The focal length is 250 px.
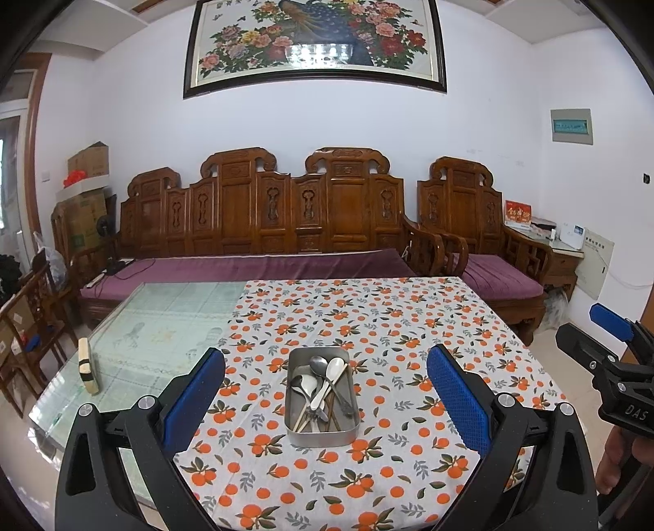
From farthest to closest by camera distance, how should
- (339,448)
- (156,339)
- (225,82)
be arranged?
(225,82) → (156,339) → (339,448)

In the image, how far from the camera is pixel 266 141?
1.40 meters

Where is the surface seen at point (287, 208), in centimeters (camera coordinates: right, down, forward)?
(-24.0, -42.7, 149.4)

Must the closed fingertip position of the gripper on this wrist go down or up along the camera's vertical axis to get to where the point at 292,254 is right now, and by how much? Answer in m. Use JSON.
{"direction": "up", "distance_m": 0.173}

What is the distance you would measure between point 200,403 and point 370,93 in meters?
1.75

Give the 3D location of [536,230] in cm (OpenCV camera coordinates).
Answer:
(160.0, -36.2, 139.6)

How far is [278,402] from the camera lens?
44.1cm

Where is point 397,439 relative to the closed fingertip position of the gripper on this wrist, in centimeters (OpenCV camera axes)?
(12.4, 24.6, 22.9)

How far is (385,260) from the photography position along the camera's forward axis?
1394mm

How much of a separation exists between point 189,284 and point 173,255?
2.748 feet

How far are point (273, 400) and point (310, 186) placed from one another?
1302mm

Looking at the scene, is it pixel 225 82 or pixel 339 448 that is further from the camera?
pixel 225 82

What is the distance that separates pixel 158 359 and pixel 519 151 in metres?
2.42

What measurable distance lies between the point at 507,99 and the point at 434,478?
2309 mm

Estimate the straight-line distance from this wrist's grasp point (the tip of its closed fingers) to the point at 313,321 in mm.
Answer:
570

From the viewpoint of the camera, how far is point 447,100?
1260 millimetres

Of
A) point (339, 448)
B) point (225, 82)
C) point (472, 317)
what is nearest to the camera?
point (339, 448)

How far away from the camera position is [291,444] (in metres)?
0.36

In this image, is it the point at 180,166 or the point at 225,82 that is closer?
the point at 225,82

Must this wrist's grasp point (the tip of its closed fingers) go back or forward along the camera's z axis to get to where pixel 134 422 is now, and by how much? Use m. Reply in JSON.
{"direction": "back", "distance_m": 0.078}

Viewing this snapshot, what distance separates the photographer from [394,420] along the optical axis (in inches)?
15.71

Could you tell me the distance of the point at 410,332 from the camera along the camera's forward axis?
2.092 ft

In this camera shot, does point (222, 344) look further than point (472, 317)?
No

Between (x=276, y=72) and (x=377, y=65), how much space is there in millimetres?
655

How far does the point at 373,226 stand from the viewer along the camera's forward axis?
1517 millimetres

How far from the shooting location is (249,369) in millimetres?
521

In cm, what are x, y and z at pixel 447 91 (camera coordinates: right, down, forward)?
(83.5, -129.3, 123.1)
